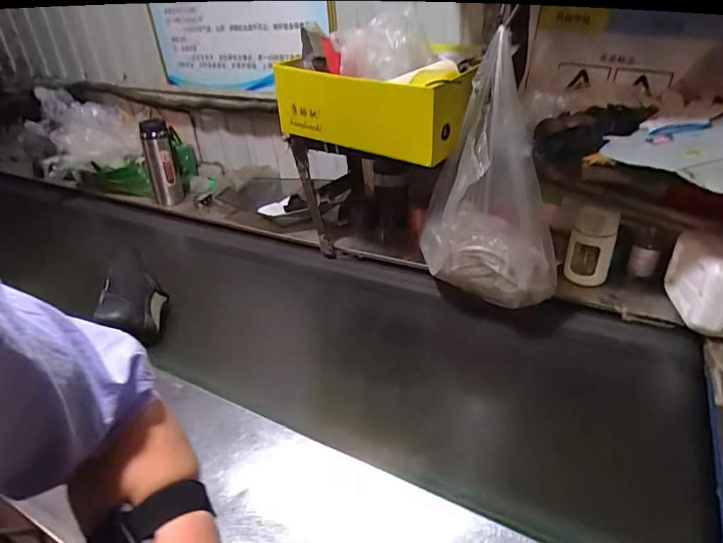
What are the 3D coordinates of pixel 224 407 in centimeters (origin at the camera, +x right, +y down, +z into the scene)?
(-17.9, 17.8, 61.7)

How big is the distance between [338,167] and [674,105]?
0.644m

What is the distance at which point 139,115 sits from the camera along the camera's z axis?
1.396 m

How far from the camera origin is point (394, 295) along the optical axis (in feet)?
3.069

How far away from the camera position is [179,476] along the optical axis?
31.4 cm

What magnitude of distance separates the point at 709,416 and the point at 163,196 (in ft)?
4.195

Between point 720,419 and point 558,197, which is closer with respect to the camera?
point 720,419

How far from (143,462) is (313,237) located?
83.3 centimetres

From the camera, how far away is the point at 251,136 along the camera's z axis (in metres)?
1.265

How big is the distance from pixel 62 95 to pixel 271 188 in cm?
65.0

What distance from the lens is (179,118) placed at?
1318 millimetres

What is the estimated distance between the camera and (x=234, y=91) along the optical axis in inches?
47.12

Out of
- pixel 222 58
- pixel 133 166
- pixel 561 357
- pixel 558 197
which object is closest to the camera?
pixel 561 357

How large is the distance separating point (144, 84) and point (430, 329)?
1148mm

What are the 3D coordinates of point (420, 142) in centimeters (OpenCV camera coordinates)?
(13.1, -28.3, 103.3)

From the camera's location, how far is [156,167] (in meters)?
1.260

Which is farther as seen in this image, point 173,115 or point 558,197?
point 173,115

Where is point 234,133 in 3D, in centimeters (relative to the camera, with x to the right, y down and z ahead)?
(-35.9, -39.0, 132.9)

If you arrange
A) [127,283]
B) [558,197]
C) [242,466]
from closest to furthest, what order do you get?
1. [242,466]
2. [127,283]
3. [558,197]

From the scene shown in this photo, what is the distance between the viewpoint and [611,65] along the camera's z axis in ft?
2.806

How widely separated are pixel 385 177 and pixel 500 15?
459 mm

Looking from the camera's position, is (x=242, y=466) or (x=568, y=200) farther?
(x=568, y=200)

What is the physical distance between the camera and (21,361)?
0.227 m
